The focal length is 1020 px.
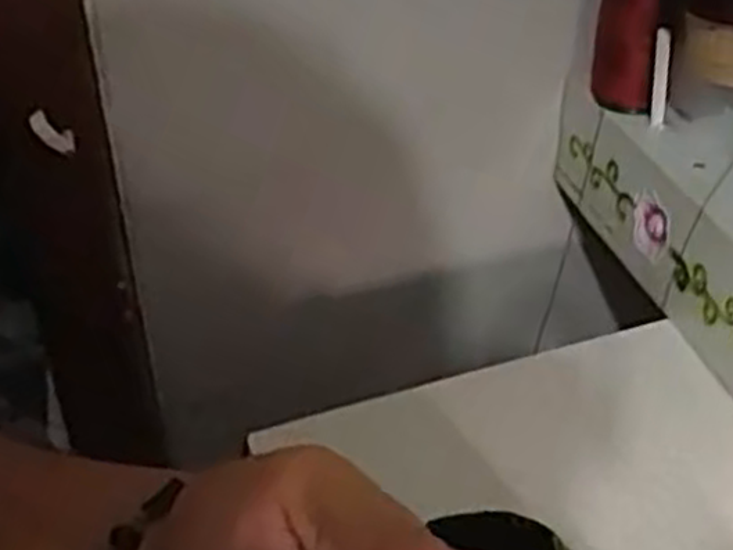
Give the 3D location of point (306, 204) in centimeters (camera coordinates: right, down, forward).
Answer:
(-3.0, -3.8, 55.1)

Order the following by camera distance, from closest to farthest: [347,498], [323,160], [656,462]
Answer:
[347,498]
[656,462]
[323,160]

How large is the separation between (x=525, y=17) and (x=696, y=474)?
285mm

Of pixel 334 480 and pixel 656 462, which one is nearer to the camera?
pixel 334 480

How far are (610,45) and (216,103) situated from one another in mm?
200

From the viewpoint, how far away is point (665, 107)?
0.501m

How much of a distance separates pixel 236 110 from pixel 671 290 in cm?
23.0

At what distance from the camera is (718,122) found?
0.479 metres

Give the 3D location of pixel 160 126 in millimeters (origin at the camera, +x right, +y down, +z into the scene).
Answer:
(-101, -75, 533)

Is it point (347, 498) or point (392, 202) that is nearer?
point (347, 498)

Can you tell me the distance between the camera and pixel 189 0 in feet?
1.522

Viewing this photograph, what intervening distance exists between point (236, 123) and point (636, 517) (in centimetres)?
27.1

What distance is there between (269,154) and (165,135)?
0.052 metres

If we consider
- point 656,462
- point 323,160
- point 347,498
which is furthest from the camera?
point 323,160

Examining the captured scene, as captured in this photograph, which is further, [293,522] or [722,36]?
[722,36]

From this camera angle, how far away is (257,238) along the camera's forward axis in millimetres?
574

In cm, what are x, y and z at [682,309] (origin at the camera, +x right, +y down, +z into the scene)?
(14.9, 1.7, 46.7)

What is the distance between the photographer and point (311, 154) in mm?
526

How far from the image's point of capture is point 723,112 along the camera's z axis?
0.472m

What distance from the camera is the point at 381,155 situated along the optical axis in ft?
1.687

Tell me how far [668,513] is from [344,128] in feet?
0.783

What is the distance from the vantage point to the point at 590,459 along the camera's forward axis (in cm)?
42.7

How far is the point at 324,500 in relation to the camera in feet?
0.716
